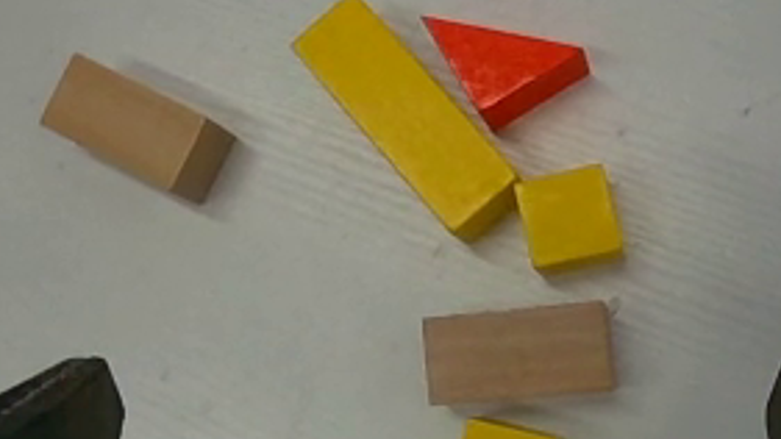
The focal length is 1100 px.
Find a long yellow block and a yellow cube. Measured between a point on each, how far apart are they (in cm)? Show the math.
Long yellow block: pixel (362, 62), depth ≈ 31.3 cm
Yellow cube: pixel (571, 209), depth ≈ 29.6 cm
Difference in the image plane ≈ 7.1 cm
Depth difference = 31.3 − 29.6 = 1.7 cm
Distance = √(difference in the image plane² + depth difference²) = √(7.1² + 1.7²) = 7.3 cm
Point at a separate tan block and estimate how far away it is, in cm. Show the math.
Location: (170, 145)
Edges: (56, 89), (217, 169)
Size in pixels = √((217 − 56)² + (169 − 89)²) = 180 px
Physical size ≈ 5.4 cm
Depth = focal length × physical size ÷ size in pixels = 1100 × 5.4 ÷ 180 = 33.0 cm
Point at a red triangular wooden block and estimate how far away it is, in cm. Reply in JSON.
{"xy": [510, 70], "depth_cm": 30.3}
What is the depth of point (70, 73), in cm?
33.2
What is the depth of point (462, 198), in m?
0.301
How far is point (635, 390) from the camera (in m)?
0.309
